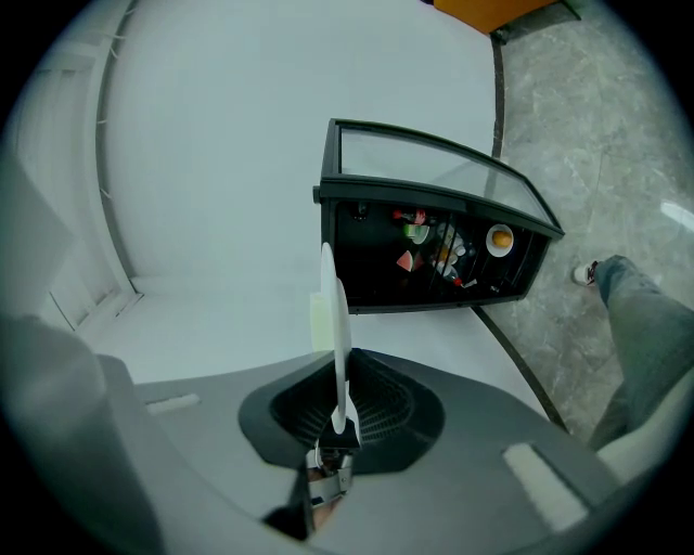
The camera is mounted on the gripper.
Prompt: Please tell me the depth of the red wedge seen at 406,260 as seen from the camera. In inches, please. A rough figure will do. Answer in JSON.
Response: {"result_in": 27}

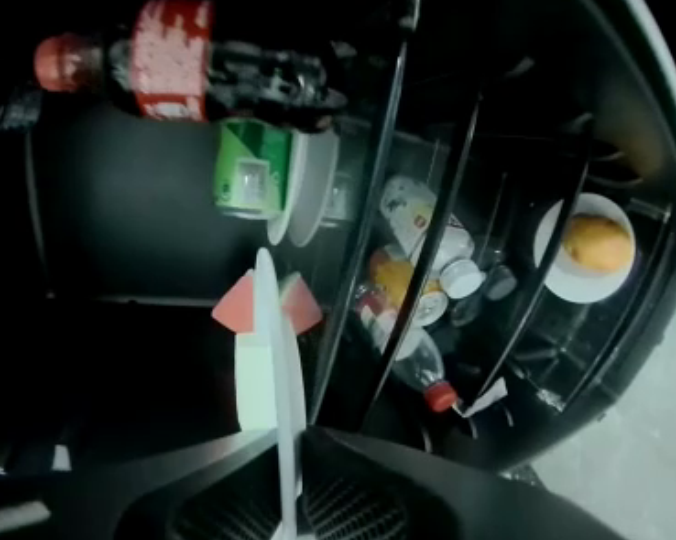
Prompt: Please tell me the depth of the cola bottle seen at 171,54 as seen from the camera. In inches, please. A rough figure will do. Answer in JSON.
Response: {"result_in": 3}

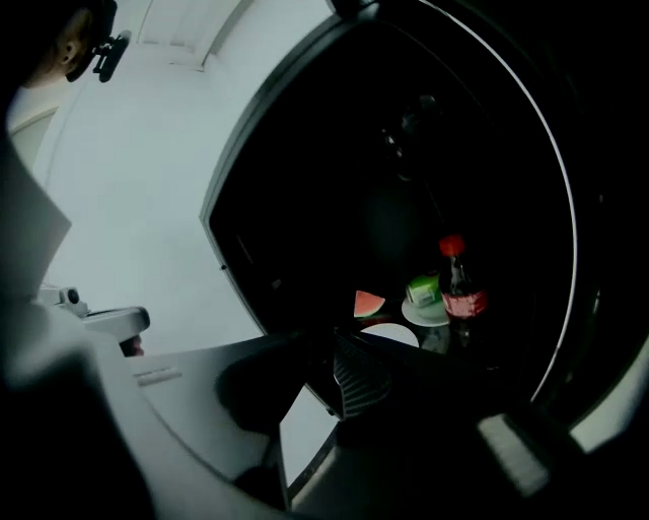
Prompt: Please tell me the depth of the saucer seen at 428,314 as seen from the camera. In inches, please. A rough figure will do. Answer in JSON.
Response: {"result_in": 9}

